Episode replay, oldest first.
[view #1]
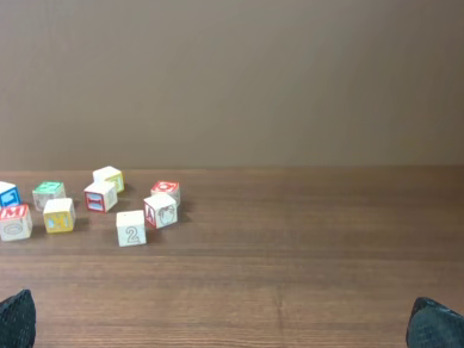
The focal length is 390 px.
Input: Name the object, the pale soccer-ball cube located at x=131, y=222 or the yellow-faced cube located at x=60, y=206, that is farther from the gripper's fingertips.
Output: The yellow-faced cube.
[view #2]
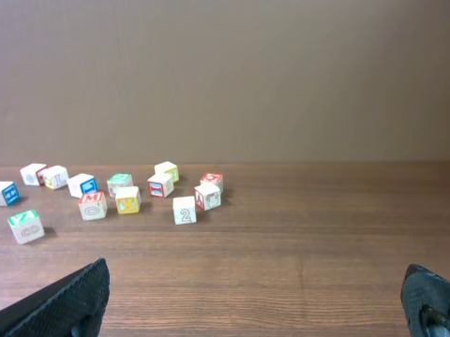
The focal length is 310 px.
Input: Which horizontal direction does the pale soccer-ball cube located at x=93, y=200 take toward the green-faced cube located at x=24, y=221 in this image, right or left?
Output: Left.
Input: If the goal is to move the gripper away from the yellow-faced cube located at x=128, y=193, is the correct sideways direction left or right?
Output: Right.
